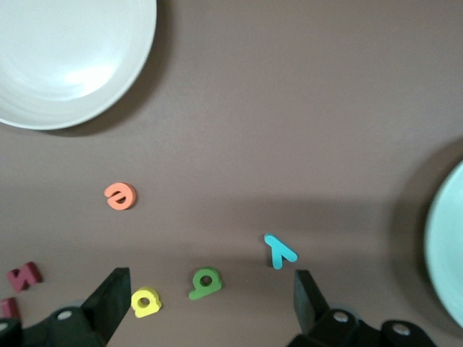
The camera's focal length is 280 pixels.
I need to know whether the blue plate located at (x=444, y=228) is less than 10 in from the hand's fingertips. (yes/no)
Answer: yes
